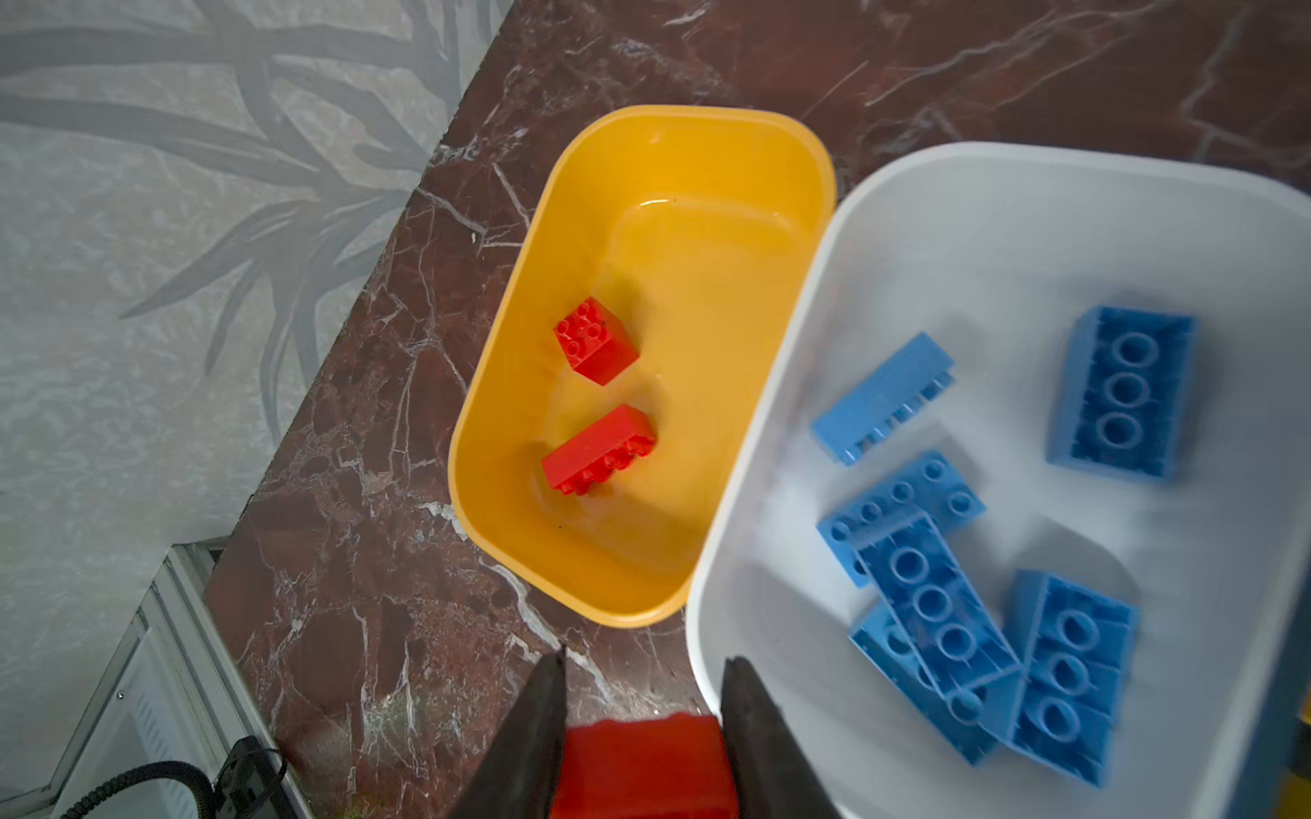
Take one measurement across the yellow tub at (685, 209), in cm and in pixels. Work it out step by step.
Physical size ≈ 24.4 cm
Edges: (541, 588), (722, 109)
Apparent size = √((722 − 541)² + (588 − 109)²) = 512 px
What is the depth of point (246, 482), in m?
0.509
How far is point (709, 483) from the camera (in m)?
0.268
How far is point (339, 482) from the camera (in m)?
0.398
